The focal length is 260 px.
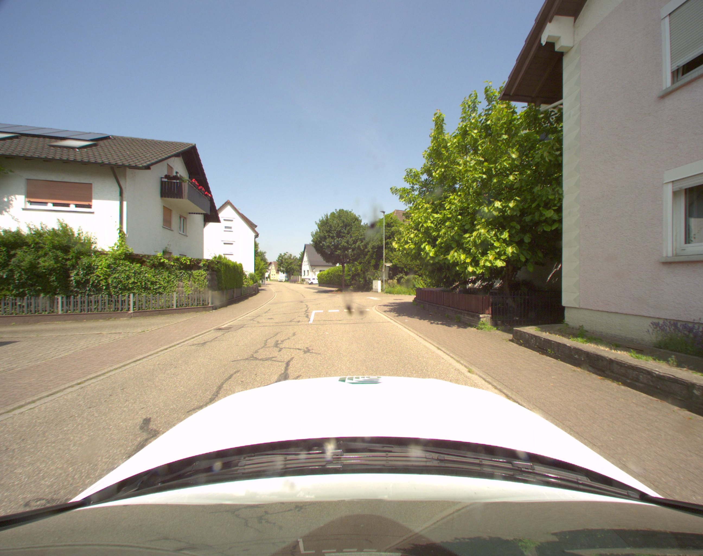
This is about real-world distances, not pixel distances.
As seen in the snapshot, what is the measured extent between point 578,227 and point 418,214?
4.25 meters

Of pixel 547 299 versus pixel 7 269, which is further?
pixel 7 269

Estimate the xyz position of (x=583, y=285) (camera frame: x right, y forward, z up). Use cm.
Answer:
(481, 556, -19)

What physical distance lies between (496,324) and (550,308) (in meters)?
1.60

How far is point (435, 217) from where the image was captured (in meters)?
8.36

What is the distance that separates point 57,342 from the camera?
6504 mm

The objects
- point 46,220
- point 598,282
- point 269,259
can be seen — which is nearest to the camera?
point 598,282

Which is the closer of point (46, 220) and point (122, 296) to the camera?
point (122, 296)

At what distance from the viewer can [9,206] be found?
11607 mm

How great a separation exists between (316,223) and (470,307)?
815 inches

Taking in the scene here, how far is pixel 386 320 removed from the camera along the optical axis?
9477 mm

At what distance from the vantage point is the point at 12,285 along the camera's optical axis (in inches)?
372

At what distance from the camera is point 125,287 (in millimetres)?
10519

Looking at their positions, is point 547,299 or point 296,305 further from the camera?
point 296,305

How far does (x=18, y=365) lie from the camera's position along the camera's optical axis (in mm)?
4708

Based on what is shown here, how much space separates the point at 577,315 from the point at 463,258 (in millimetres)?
2642

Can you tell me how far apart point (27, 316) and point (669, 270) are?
17.7 meters

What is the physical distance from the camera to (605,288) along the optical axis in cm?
512

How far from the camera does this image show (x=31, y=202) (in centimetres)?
1185

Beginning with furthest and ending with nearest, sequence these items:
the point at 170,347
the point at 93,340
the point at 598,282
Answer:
1. the point at 93,340
2. the point at 170,347
3. the point at 598,282

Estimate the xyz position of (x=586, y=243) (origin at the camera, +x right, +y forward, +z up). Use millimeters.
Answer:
(4808, 5503, 670)

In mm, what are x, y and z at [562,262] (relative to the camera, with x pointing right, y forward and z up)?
(4729, 6026, 326)

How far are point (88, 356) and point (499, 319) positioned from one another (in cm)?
1041
